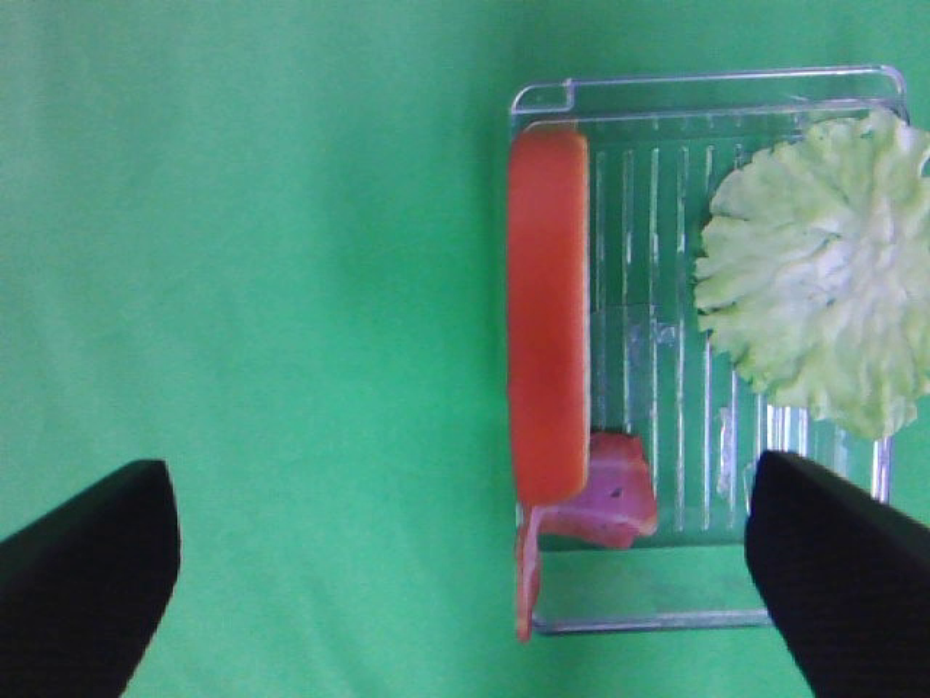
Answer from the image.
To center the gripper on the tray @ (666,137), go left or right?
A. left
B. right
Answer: B.
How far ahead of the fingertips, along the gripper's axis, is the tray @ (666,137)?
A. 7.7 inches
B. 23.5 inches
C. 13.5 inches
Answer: A.
